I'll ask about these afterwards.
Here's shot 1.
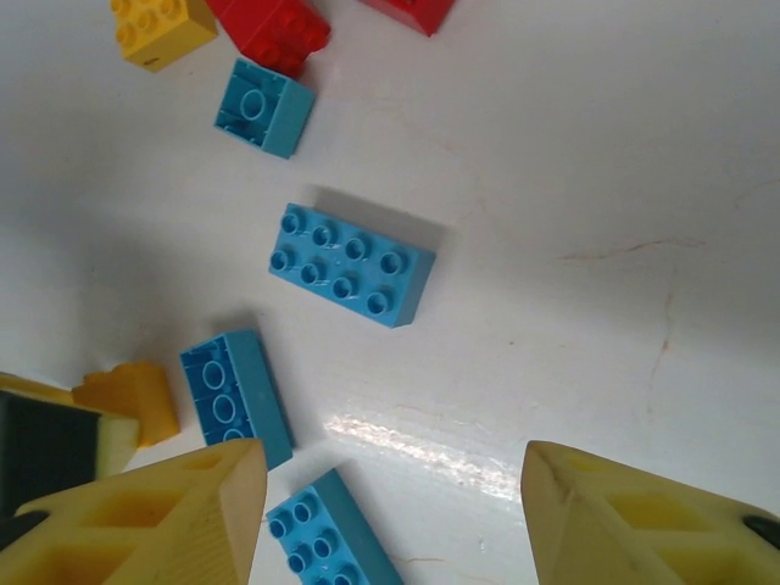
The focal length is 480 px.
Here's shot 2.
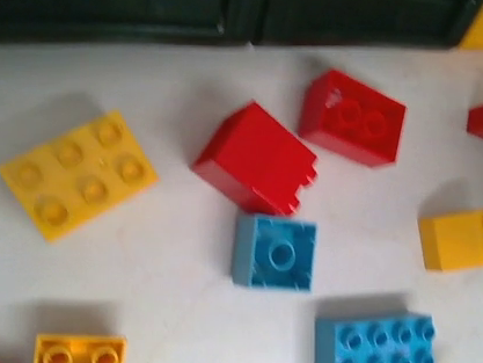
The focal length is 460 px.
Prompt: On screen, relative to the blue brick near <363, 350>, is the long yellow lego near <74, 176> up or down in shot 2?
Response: up

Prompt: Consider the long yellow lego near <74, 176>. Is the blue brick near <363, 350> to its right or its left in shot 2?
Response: right

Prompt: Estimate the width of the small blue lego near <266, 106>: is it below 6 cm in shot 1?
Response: yep

